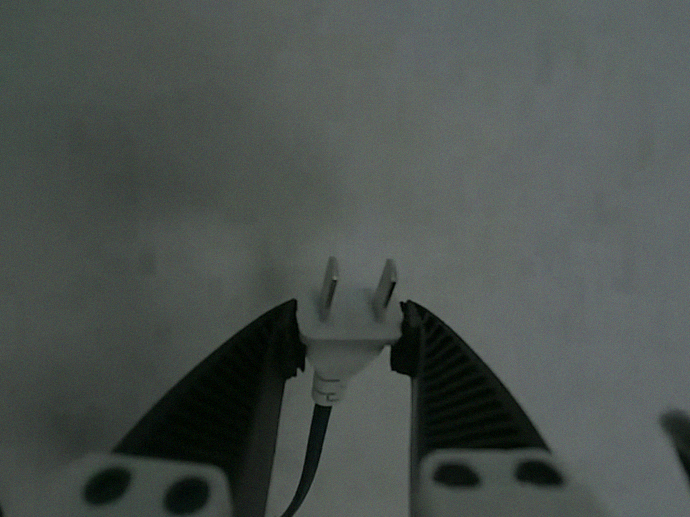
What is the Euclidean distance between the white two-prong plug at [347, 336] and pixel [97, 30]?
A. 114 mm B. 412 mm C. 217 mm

A. 114 mm

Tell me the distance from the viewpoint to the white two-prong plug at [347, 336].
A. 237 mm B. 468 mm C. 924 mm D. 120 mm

D. 120 mm

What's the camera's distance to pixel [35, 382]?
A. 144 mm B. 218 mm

B. 218 mm

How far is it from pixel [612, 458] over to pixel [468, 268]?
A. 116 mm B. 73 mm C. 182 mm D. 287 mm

A. 116 mm

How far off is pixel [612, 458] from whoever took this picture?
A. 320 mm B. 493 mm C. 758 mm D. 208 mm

D. 208 mm

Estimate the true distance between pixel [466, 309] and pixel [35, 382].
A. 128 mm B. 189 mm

B. 189 mm

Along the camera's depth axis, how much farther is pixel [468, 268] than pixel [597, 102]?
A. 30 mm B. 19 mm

A. 30 mm

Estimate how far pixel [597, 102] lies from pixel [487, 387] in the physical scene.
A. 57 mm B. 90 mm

B. 90 mm

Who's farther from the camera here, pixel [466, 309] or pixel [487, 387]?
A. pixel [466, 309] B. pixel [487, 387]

A. pixel [466, 309]

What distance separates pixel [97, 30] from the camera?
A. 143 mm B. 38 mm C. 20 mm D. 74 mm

A. 143 mm

